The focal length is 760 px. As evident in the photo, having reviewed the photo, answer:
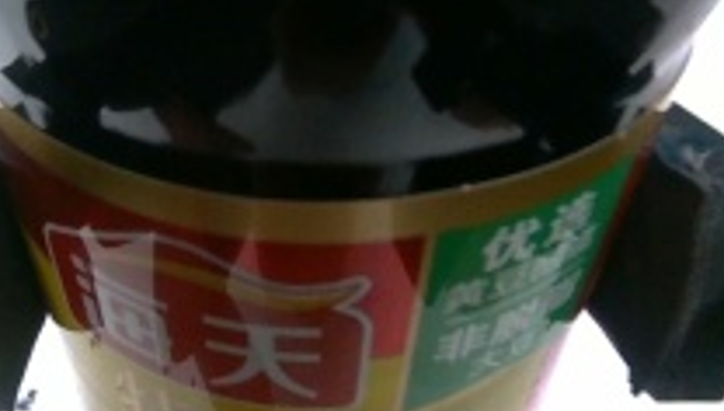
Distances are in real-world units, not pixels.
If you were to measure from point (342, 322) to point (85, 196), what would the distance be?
2.4 cm

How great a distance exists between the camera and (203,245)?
6.0cm

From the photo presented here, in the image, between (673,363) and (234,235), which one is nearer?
(234,235)

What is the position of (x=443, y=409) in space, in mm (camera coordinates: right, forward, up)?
(8, 77, -20)

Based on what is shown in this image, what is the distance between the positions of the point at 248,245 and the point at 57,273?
0.079 feet

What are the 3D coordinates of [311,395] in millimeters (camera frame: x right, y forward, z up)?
(-5, 71, -18)

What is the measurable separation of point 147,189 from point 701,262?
2.22 inches

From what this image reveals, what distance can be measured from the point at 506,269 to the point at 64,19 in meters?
0.041

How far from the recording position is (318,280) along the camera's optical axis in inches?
2.44

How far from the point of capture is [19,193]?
6.9 centimetres

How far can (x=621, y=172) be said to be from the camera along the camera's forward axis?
69mm

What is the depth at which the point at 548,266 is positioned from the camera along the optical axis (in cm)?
7.0

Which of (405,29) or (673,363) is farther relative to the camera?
(673,363)

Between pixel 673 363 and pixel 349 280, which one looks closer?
pixel 349 280

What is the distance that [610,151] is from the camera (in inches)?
2.55

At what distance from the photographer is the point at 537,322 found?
76 millimetres

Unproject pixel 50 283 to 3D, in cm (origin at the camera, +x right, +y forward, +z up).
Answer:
(-3.2, 7.5, -0.8)

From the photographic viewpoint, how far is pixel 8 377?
3.17 inches

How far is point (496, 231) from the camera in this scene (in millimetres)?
63

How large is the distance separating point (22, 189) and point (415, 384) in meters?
0.041
